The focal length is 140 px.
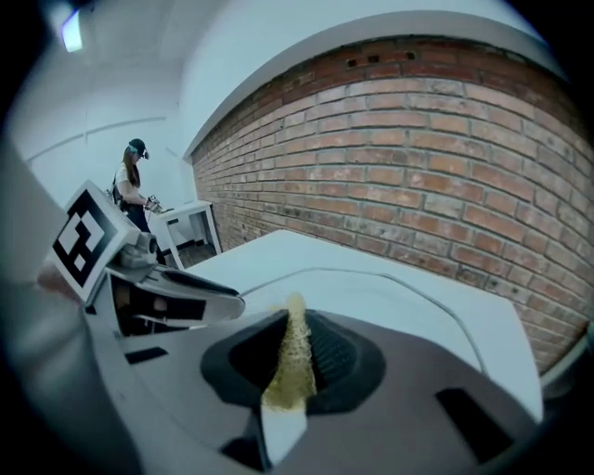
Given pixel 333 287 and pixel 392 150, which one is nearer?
pixel 333 287

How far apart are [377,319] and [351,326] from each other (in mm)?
172

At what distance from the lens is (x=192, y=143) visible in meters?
1.044

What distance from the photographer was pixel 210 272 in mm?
313

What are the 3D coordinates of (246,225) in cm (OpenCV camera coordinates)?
(-38.4, -10.4, 99.6)

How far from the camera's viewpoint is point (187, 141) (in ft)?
3.454

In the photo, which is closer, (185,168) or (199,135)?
(199,135)

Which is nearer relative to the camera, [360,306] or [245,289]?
[360,306]

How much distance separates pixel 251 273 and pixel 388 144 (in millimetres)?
515

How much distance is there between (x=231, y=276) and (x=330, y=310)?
22.8cm

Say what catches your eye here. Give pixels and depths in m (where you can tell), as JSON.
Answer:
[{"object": "person", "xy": [134, 186]}, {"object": "thin yellow sponge", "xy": [291, 357], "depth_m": 0.085}]

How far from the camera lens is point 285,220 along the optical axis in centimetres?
70.6

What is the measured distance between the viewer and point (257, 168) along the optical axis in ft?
2.340

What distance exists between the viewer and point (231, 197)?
1.020 m

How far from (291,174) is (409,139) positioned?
45.5 centimetres

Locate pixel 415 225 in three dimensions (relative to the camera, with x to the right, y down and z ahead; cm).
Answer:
(34.9, -4.2, 34.7)

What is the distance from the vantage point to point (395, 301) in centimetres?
22.1

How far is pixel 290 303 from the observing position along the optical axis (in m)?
0.117
